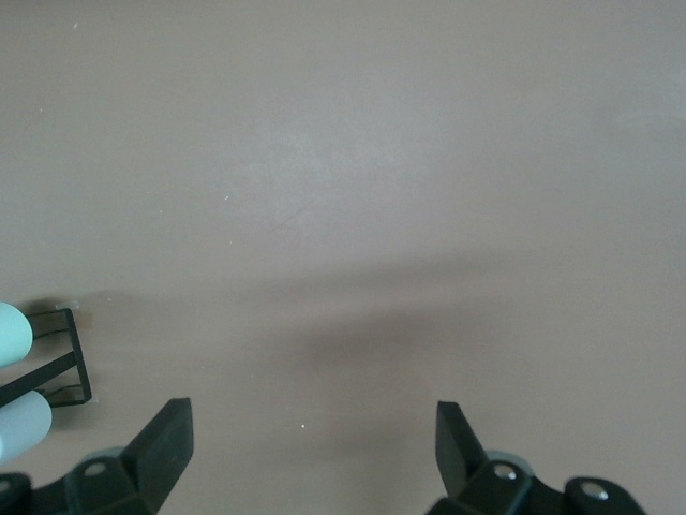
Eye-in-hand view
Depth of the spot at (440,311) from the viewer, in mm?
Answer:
552 mm
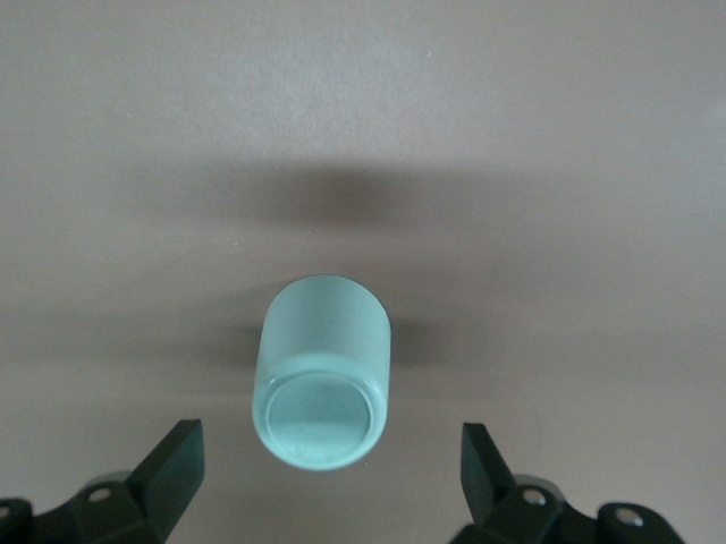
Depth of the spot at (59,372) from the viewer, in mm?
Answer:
251 mm
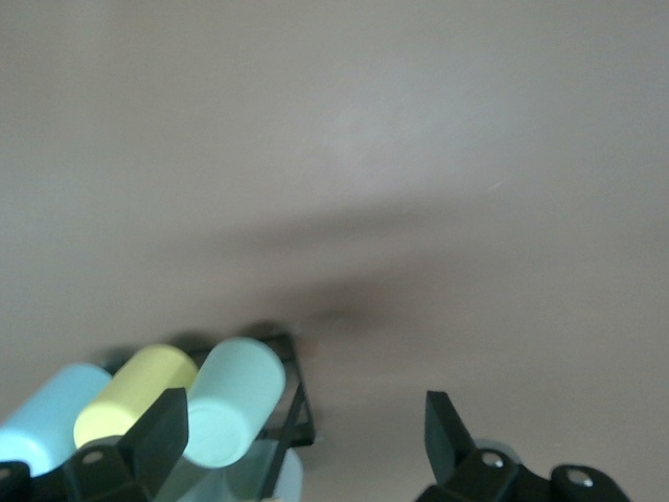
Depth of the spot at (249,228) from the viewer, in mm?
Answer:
415 mm
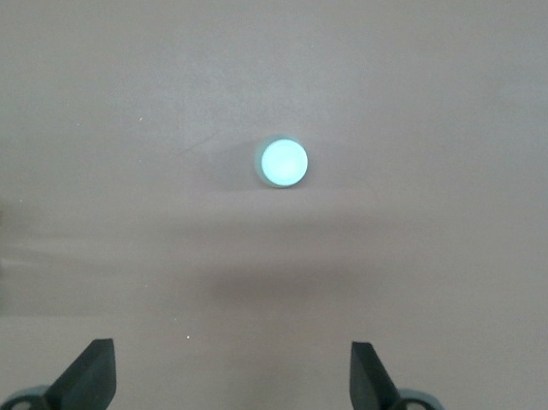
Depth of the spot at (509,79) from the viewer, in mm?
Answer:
564 mm
